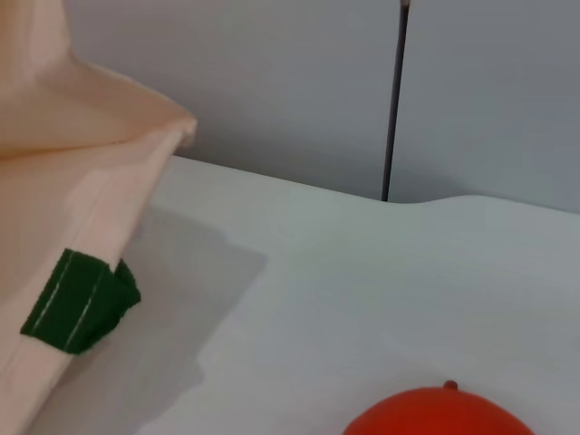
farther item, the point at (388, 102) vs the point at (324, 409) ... The point at (388, 102).
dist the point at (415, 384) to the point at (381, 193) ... 7 inches.
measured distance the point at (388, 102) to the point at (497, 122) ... 3 inches.
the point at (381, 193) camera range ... 17 inches.
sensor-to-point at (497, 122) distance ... 13 inches.
